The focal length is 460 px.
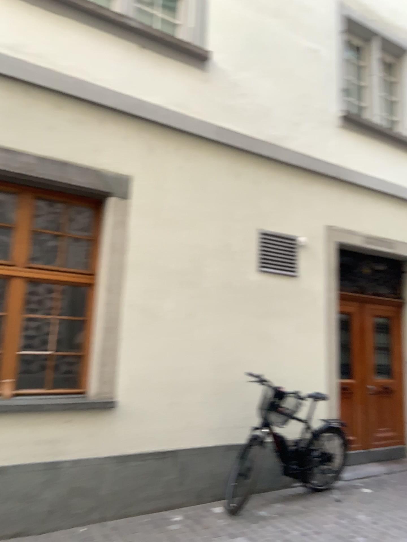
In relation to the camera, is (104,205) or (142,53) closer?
(104,205)

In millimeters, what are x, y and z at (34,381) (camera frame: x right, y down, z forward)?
(-1481, 971, 3979)

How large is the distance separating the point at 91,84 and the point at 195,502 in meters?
4.02

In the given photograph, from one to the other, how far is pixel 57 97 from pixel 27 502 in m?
3.41

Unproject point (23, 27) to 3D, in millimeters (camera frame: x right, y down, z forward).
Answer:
(-1585, -2120, 4008)

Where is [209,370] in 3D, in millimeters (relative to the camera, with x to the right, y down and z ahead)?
(56, 1027, 4648)

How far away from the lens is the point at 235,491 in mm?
4531

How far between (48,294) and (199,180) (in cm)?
193

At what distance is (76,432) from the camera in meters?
3.86

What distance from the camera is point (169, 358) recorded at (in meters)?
4.43

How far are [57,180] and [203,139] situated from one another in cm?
167

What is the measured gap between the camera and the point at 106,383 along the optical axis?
405 cm

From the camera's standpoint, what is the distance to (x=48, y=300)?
4.12m

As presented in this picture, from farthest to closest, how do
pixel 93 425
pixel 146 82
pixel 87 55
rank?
pixel 146 82, pixel 87 55, pixel 93 425

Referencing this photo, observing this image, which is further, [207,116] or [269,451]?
[207,116]

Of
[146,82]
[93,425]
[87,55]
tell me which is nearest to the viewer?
[93,425]

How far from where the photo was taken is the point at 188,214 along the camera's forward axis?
4734 mm

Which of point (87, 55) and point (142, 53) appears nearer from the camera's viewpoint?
point (87, 55)

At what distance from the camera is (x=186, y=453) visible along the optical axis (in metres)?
4.38

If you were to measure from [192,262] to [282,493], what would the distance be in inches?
99.6

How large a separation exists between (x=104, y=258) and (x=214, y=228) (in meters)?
1.27

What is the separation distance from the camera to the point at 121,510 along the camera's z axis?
13.0 ft

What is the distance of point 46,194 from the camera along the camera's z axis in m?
4.37
